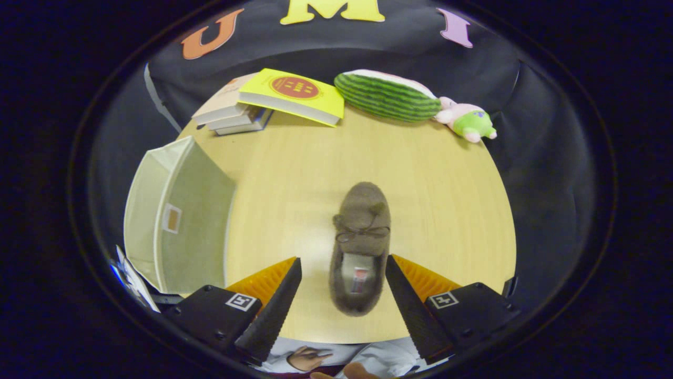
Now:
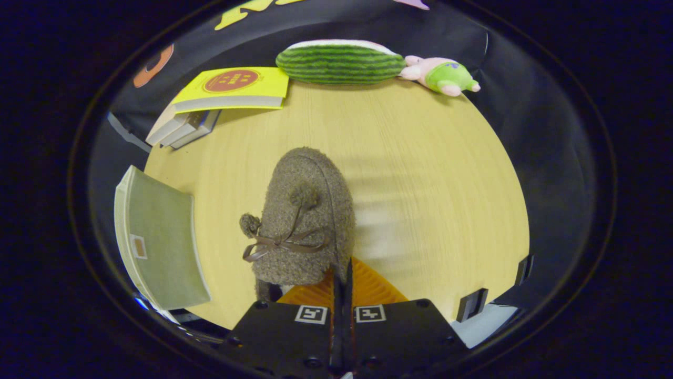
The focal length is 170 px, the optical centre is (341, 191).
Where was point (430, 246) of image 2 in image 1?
[438, 258]
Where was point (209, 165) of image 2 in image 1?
[258, 160]
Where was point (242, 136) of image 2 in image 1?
[297, 143]
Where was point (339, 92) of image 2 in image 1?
[384, 124]
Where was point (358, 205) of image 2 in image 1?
[392, 220]
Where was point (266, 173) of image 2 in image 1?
[320, 181]
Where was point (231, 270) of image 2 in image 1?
[263, 259]
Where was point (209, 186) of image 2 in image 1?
[256, 179]
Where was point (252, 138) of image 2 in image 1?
[307, 147]
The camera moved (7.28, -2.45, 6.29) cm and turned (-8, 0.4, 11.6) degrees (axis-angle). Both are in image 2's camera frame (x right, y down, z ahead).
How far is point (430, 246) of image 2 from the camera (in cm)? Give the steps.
In image 1: (438, 258)
Lens distortion: too large to triangulate
Depth by eye ≈ 22.0 cm
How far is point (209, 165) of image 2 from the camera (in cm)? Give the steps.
In image 1: (258, 160)
Lens distortion: too large to triangulate
Depth by eye ≈ 27.7 cm
